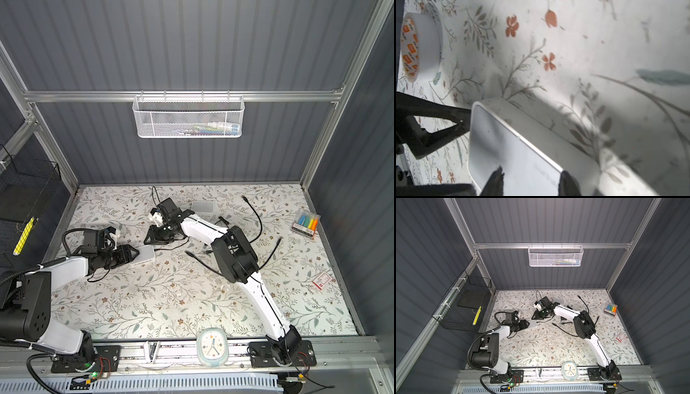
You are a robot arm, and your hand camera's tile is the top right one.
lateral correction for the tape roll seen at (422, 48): Left 13 centimeters
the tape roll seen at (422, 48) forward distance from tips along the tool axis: 17 centimeters
